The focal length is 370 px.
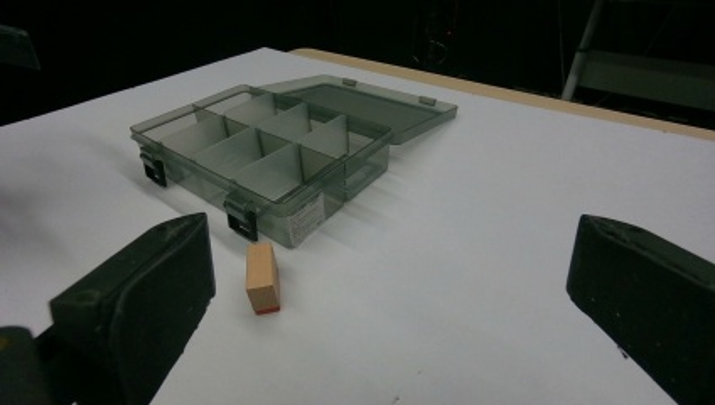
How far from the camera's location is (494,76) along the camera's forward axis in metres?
1.713

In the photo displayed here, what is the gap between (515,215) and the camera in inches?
10.96

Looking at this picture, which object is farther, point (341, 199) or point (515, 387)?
point (341, 199)

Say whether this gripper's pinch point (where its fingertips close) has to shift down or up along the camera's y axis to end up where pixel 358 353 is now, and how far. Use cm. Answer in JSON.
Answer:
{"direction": "down", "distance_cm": 7.4}

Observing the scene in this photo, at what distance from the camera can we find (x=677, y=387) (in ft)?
0.209

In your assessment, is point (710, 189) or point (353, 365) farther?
point (710, 189)

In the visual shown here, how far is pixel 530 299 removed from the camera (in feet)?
0.713

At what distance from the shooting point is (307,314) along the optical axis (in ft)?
0.701

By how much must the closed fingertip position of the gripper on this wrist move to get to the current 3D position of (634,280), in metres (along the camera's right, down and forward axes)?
(0.044, 0.009, -0.043)

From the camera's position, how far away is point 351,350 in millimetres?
195

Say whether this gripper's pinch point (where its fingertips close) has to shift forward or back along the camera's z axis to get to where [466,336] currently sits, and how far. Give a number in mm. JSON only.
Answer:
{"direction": "forward", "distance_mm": 87}

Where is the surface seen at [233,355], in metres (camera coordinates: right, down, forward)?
(-0.066, 0.081, 0.194)

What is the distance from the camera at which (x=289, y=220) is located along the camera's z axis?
238mm

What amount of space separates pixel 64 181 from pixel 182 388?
261mm

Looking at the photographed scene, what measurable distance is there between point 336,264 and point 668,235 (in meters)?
0.234

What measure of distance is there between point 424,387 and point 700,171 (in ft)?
1.053

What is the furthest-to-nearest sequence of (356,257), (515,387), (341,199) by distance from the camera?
(341,199) > (356,257) > (515,387)

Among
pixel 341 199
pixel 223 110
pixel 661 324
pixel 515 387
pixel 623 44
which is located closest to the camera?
pixel 661 324

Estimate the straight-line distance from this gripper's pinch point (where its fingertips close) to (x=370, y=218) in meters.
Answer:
0.169

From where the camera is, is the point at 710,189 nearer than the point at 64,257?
No

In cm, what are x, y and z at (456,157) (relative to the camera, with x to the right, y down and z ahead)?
(9.4, -4.2, 34.7)

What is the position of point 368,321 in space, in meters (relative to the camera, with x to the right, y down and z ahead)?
(0.007, 0.068, 0.209)

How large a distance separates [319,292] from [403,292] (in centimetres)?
5.2

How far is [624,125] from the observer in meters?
0.385

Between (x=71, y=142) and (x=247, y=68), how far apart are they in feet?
0.880

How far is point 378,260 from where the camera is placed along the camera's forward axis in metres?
0.246
